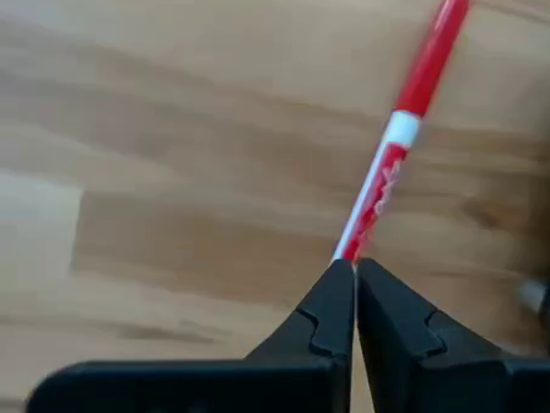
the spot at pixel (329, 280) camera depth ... 0.088 m
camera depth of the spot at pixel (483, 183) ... 0.155 m
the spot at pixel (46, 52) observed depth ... 0.152 m
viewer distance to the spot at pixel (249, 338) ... 0.166 m
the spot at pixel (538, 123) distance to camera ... 0.150 m
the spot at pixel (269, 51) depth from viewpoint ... 0.150 m
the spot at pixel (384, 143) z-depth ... 0.151 m
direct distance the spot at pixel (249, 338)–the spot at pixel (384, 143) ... 0.096 m
